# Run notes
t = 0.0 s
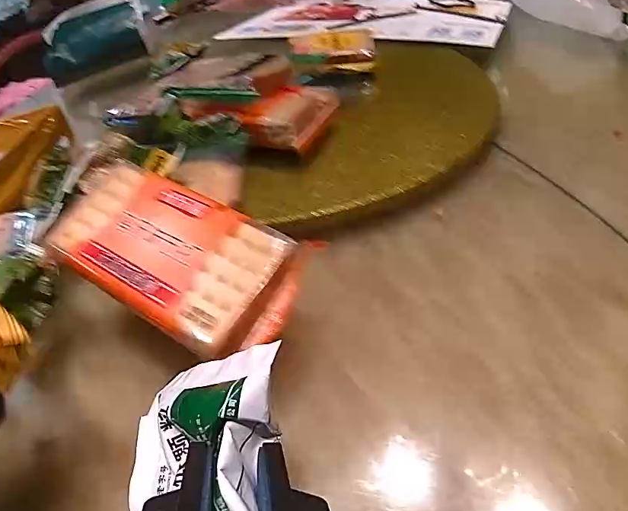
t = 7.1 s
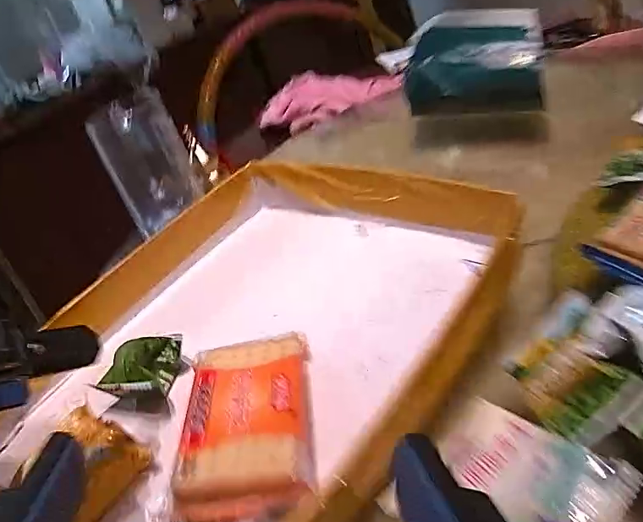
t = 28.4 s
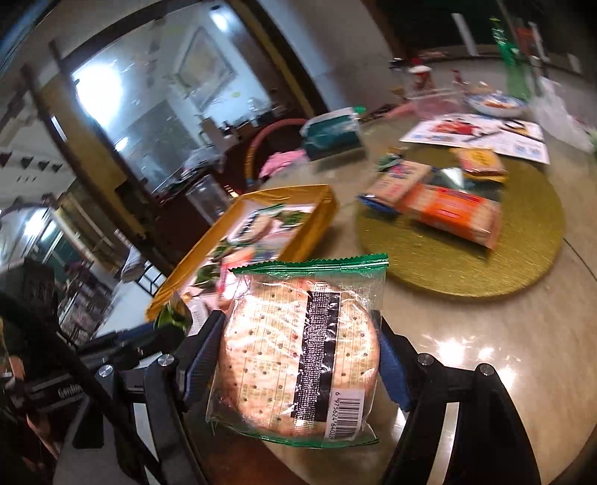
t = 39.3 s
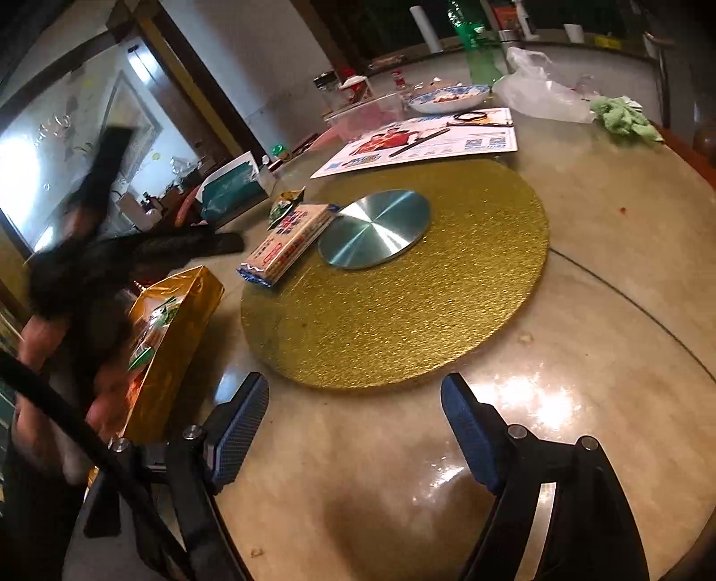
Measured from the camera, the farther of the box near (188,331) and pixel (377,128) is pixel (377,128).
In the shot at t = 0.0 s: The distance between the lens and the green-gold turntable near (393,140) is 29.3 centimetres.
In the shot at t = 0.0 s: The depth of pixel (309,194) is 26.5 centimetres.
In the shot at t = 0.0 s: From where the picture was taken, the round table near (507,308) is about 20.6 centimetres away.
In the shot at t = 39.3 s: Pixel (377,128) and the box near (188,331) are 48.6 centimetres apart.
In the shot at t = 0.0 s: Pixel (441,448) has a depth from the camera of 16.3 centimetres.
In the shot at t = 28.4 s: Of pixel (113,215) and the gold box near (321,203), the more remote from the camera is pixel (113,215).
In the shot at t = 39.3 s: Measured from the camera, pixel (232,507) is 16.0 centimetres away.
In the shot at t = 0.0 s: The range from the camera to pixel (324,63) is 35.7 centimetres.
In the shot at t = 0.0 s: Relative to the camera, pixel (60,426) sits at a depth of 19.5 centimetres.
